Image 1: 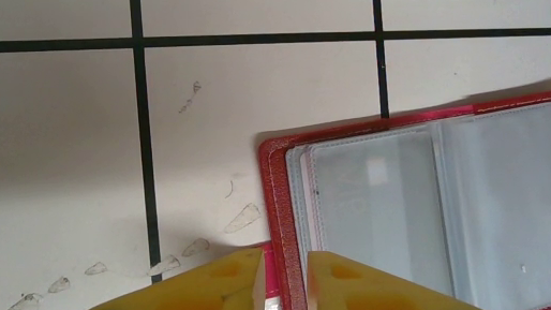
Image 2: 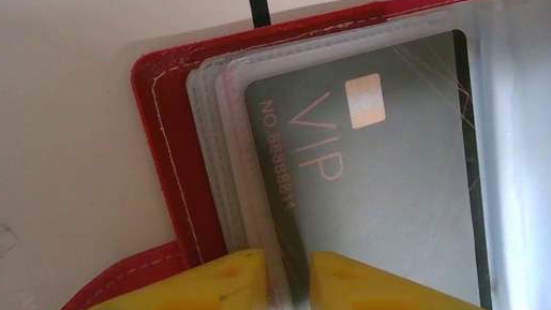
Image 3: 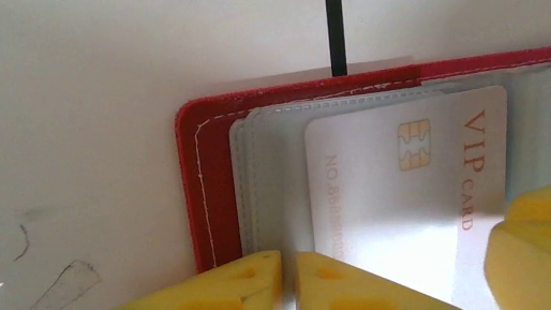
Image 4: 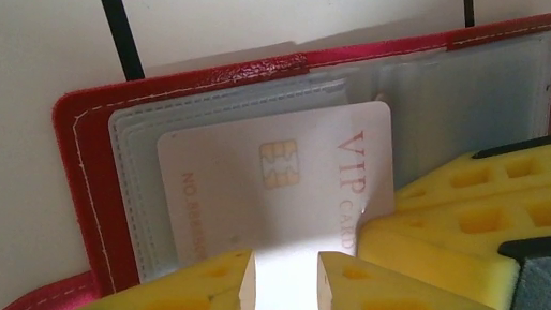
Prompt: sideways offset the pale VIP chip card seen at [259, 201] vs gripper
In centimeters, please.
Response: Left: 0.6 cm

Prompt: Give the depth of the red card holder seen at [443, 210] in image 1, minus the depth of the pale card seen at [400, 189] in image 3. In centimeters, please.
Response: 8.5 cm

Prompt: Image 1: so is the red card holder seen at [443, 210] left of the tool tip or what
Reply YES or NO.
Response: NO

